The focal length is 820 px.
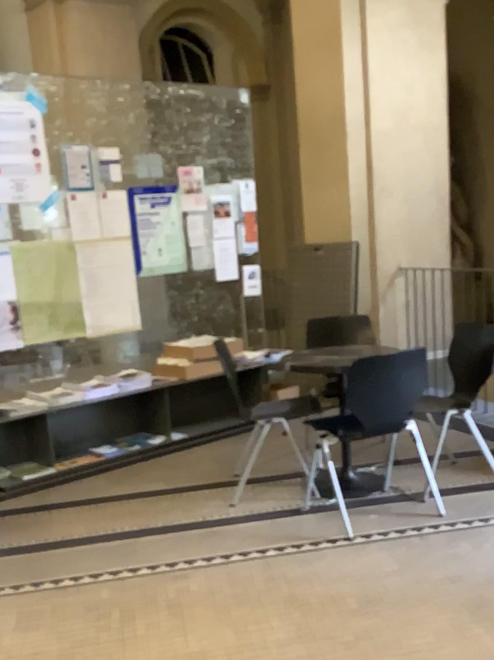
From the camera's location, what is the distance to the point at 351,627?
9.20 ft

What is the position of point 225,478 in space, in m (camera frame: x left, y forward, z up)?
(0.12, 4.71, -0.86)

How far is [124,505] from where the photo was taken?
4293 mm

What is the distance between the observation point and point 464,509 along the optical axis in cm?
387

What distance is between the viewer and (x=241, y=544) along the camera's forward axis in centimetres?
362

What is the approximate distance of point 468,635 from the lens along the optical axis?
2675 mm

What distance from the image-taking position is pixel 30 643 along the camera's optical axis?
287cm

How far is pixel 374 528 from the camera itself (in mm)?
3705

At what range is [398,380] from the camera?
4.30 meters

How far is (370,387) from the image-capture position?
4.28m

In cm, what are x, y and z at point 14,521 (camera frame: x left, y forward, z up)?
(119, 413, -97)

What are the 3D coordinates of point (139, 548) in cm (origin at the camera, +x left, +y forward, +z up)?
(49, 368, -100)
